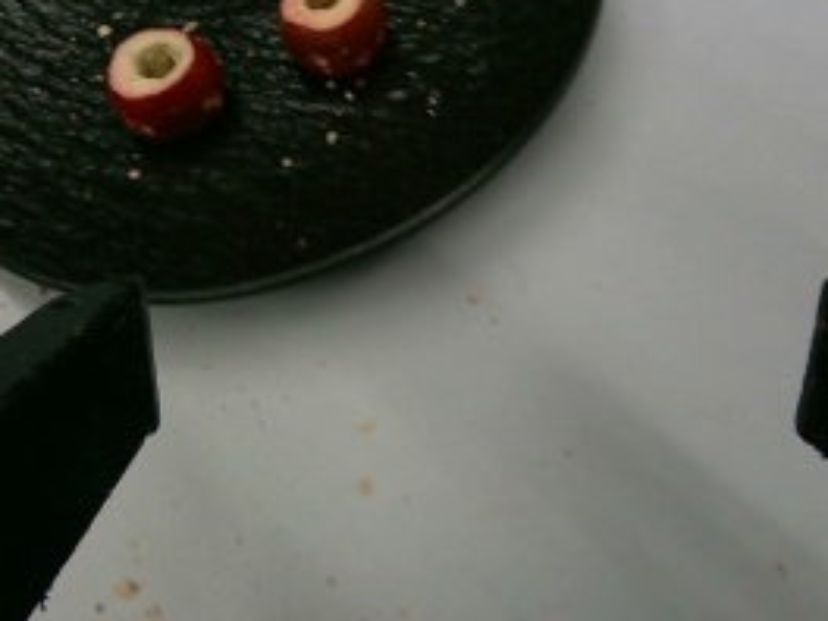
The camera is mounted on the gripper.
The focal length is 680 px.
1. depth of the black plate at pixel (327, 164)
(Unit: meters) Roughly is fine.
Approximately 0.18 meters.
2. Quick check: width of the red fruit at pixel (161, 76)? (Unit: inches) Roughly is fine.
1 inch, roughly.
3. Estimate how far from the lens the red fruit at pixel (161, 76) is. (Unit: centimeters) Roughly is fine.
Somewhere near 19 centimeters.
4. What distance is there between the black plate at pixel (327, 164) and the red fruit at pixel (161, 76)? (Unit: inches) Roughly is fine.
My estimate is 2 inches.
